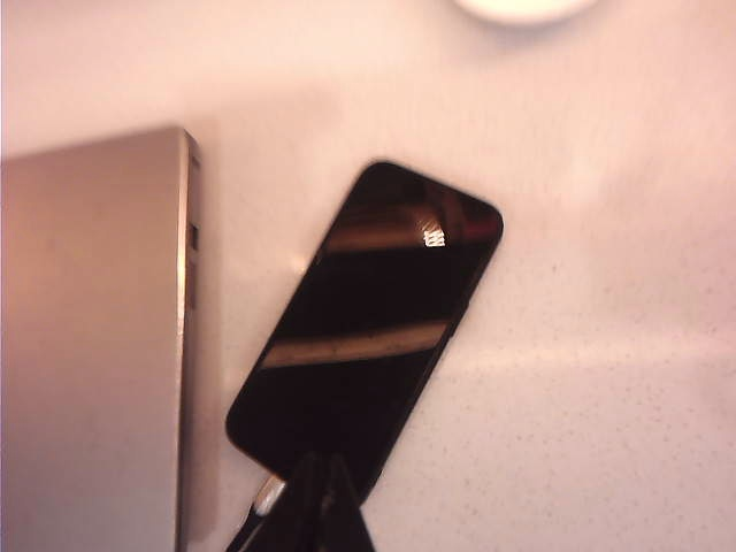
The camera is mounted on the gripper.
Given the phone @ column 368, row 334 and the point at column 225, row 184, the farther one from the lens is the point at column 225, row 184.
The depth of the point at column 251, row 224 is 29 centimetres.
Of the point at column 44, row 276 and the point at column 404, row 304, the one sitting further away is the point at column 44, row 276.
